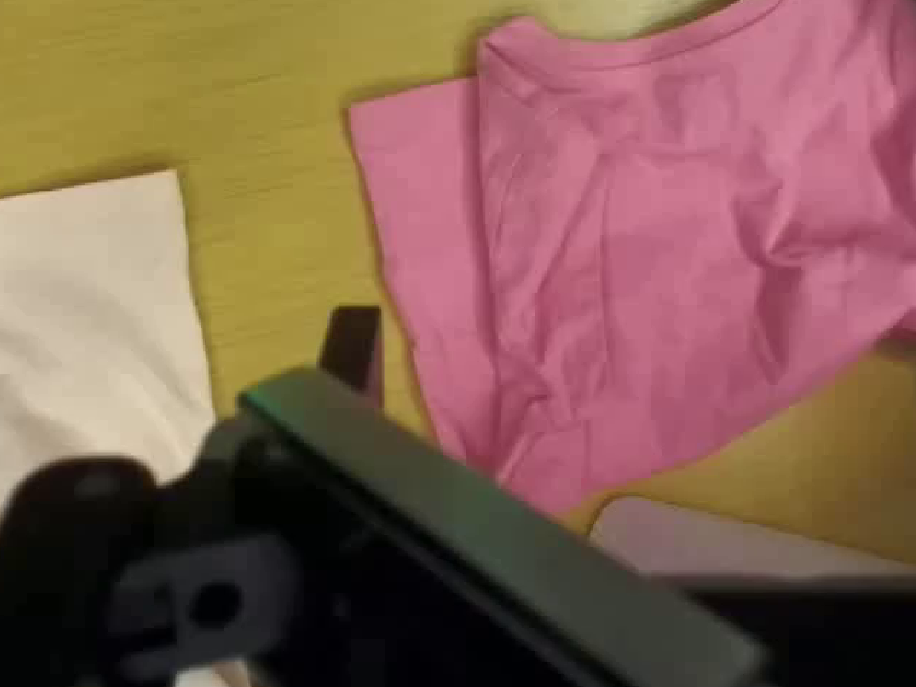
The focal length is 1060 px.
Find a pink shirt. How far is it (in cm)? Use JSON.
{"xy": [680, 205], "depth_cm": 48.0}
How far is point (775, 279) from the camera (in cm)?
49.3
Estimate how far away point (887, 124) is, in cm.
49.8
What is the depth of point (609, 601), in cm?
7.8
